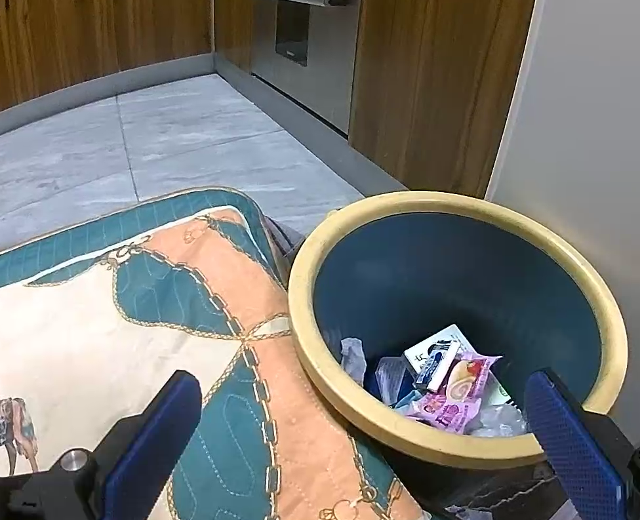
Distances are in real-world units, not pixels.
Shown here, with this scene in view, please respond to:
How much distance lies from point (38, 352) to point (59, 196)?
774mm

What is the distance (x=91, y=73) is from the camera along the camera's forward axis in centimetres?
130.5

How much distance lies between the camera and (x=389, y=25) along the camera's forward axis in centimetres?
58.6

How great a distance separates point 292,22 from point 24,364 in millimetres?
925

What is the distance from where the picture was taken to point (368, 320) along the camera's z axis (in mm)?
410

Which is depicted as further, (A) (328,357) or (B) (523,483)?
(B) (523,483)

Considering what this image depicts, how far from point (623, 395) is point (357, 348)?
11.30 inches

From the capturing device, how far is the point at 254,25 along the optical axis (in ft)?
3.548

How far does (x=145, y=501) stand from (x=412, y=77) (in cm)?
64.8

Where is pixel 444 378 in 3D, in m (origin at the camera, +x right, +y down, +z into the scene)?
(0.121, 0.117, 0.373)

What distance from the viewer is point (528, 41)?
0.290 m

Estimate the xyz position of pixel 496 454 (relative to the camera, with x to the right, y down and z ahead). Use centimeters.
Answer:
(9.0, 10.2, 17.8)

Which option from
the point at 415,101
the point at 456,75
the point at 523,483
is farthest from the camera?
the point at 415,101

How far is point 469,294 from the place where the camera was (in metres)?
0.402

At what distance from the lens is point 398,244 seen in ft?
1.220

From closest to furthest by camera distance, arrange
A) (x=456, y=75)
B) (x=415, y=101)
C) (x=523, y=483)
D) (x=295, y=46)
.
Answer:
(x=523, y=483)
(x=456, y=75)
(x=415, y=101)
(x=295, y=46)

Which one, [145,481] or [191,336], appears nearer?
[145,481]

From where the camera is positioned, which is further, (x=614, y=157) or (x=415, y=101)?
(x=415, y=101)

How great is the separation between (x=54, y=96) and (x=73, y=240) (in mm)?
1390

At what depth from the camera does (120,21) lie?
1.236 metres

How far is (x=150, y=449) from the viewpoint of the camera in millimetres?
79

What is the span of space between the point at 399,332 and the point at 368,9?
55.9cm

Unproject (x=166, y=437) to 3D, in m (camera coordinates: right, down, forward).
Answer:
(-0.039, 0.043, 0.087)
